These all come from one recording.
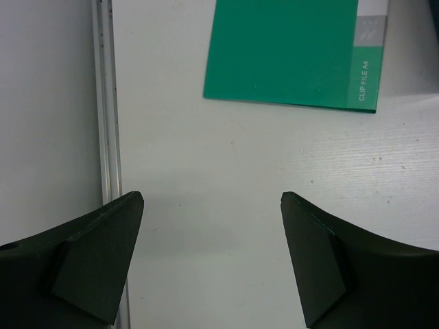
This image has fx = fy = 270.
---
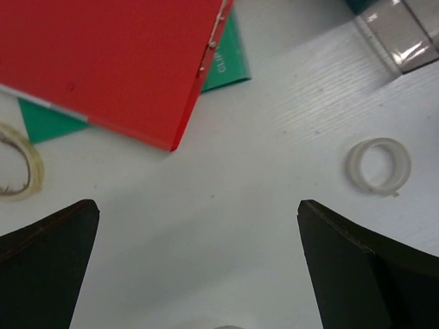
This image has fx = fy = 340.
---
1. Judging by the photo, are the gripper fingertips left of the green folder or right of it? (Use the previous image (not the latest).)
Left
